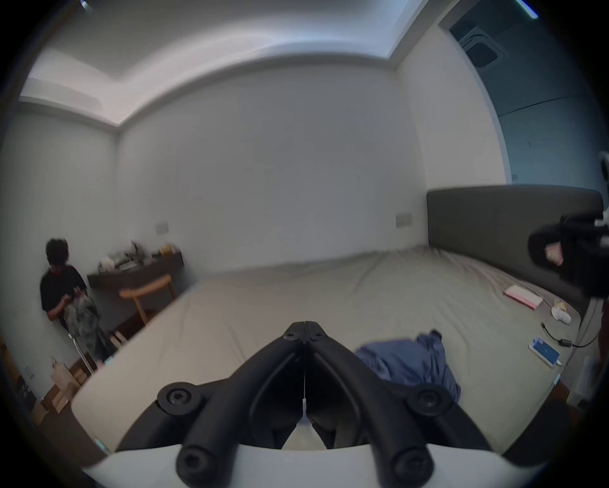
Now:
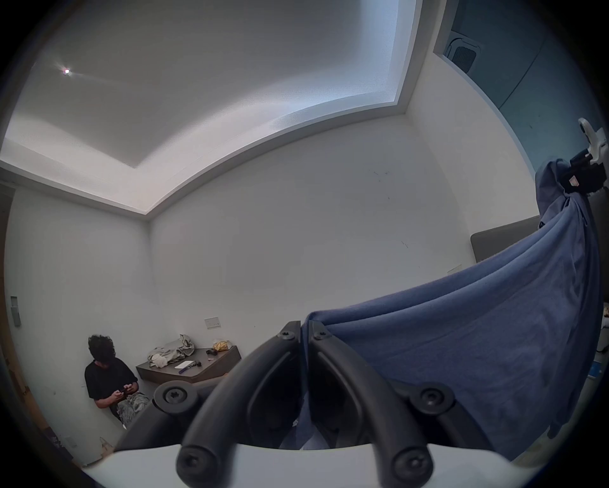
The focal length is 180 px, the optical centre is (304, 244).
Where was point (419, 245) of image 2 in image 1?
[371, 182]
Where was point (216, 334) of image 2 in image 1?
[164, 239]
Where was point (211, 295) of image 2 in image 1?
[164, 200]
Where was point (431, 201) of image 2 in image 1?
[394, 148]
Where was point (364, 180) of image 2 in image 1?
[332, 111]
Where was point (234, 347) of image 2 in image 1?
[178, 252]
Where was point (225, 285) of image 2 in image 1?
[178, 190]
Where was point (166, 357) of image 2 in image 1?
[114, 259]
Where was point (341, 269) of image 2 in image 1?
[289, 185]
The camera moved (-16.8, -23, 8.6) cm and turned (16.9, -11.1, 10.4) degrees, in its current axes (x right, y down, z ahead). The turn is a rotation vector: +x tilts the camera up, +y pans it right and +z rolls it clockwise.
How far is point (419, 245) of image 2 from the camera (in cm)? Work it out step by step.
In image 1: (371, 182)
Lens distortion: too large to triangulate
Estimated depth ~ 124.4 cm
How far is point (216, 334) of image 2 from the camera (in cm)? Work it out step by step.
In image 1: (164, 239)
Lens distortion: too large to triangulate
Estimated depth ~ 144.5 cm
